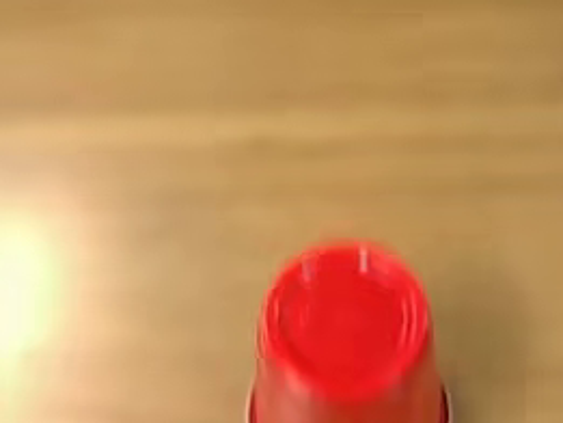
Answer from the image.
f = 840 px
Input: Tell me the distance from the viewpoint to the spot at <244, 344>.
Output: Estimated at 16.7 in.
Input: Quick one: depth of the spot at <305, 281>?
Output: I'd say 12.4 in.
Input: which one closer to camera, the spot at <516, 305> or the spot at <473, 7>?
Output: Looks like the spot at <516, 305>.
Input: How far away from the viewer does the spot at <518, 201> sit?
Output: That's 17.7 in.
